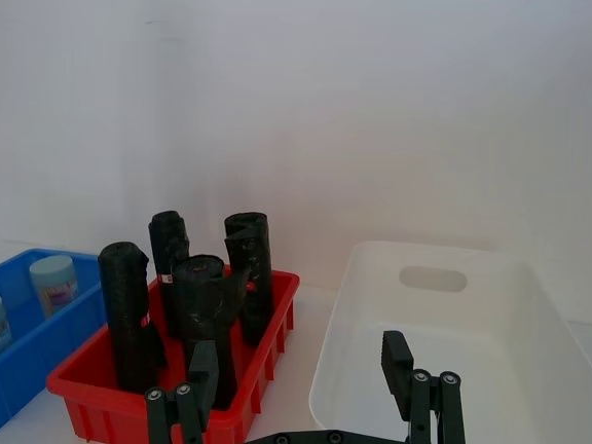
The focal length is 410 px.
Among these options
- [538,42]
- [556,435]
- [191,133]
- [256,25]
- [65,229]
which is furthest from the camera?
[65,229]

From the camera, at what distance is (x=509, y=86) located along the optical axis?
44.5 centimetres

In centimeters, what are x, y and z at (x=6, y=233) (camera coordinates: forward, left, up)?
(76.3, 55.6, -2.3)

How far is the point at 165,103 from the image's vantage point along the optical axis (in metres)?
0.567

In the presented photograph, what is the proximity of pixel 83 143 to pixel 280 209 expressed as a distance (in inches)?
13.03

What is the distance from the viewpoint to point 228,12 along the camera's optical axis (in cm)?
49.4

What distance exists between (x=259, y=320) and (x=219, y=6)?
1.256 ft

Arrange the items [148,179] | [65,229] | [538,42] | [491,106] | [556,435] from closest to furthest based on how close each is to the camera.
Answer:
[556,435]
[538,42]
[491,106]
[148,179]
[65,229]

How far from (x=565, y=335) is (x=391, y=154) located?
0.271 meters

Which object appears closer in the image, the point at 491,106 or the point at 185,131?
the point at 491,106

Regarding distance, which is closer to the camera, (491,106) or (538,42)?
(538,42)

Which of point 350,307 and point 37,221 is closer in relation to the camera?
point 350,307

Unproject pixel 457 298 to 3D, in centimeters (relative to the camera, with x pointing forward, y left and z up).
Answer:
(49.2, -19.6, -9.3)

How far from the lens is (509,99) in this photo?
1.475ft

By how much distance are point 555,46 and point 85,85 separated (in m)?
0.603

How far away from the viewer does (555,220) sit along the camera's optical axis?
49.1cm

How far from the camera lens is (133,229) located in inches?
26.52

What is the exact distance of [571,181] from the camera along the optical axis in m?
0.468

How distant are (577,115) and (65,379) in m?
0.575

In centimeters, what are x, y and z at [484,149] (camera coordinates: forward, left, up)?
(48.0, -22.3, 8.6)

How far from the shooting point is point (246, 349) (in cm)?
46.9

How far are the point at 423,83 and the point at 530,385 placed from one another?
33.7cm

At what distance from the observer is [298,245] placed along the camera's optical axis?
60.6 centimetres
